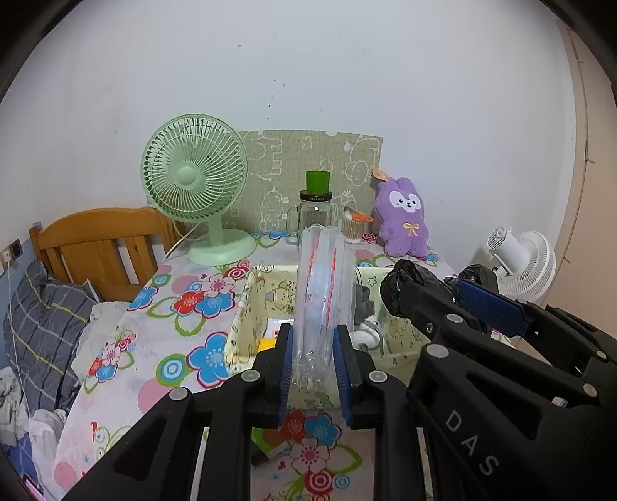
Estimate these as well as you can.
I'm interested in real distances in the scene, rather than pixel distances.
distance from pixel 218,219 to pixel 357,156 is roughly 39.6 cm
Between pixel 377,87 and pixel 335,409, the distance is 70.3 cm.
Relative to the camera, pixel 329,276 sits at a depth of 13.5 cm.
Pixel 357,156 sits 57.9 cm from the camera.
